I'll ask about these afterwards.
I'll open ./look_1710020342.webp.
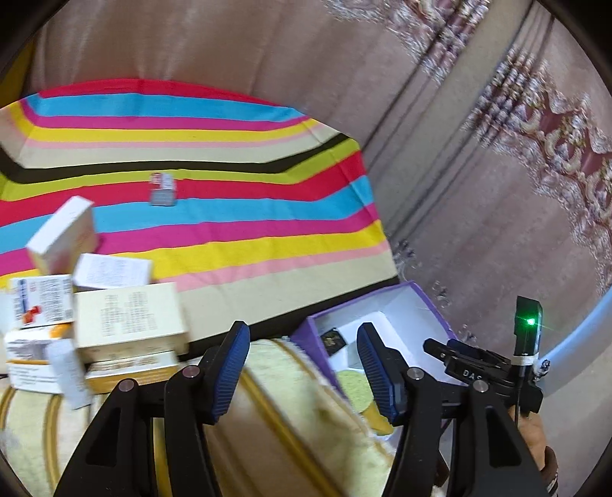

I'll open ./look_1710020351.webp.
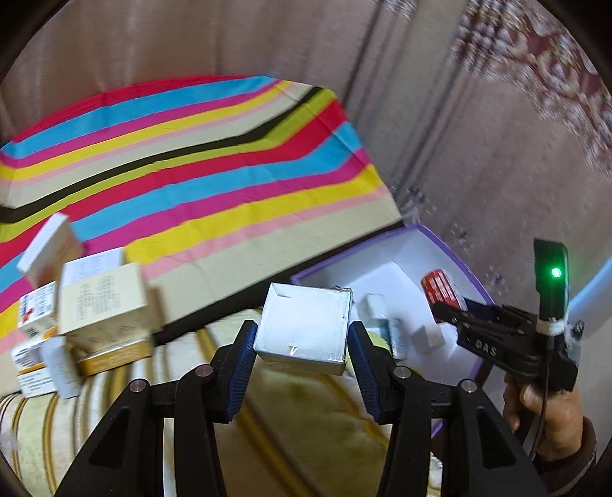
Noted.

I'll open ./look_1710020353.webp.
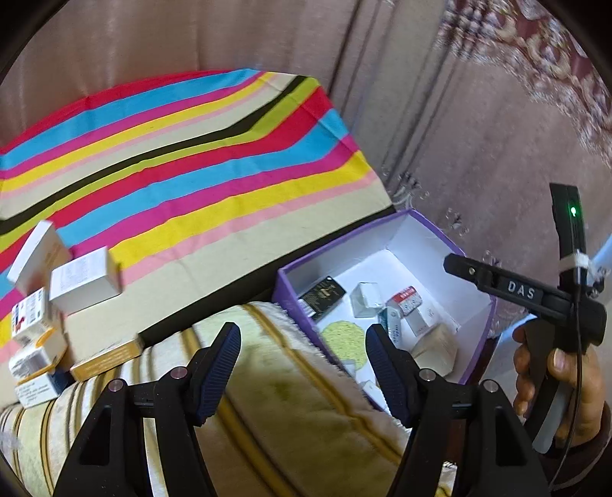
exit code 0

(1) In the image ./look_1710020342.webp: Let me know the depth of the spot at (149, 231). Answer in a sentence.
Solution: The picture puts the spot at (149, 231) at a depth of 10.4 inches.
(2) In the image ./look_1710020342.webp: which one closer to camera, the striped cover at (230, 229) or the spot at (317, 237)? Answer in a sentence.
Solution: Of the striped cover at (230, 229) and the spot at (317, 237), nearest the camera position is the striped cover at (230, 229).
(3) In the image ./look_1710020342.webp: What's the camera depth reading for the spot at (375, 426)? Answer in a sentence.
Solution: The z-distance from the camera to the spot at (375, 426) is 11.5 inches.
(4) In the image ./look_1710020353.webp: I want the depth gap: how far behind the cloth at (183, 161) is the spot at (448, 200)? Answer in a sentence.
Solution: Relative to the camera, the spot at (448, 200) is deeper than the cloth at (183, 161) by 19.0 inches.
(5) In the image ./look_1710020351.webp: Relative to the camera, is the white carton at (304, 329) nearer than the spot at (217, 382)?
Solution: No
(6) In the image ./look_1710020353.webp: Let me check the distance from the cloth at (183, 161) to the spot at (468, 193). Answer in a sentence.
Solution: From the cloth at (183, 161) to the spot at (468, 193) it is 38.2 inches.
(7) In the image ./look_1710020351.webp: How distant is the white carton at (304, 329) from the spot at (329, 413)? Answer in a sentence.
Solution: A straight line from the spot at (329, 413) to the white carton at (304, 329) would be 2.6 inches long.
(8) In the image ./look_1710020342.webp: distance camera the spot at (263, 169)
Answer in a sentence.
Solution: The z-distance from the camera to the spot at (263, 169) is 20.6 inches.
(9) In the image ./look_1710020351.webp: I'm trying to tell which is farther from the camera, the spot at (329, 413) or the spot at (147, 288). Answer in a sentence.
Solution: Out of the spot at (329, 413) and the spot at (147, 288), the one further from the camera is the spot at (147, 288).
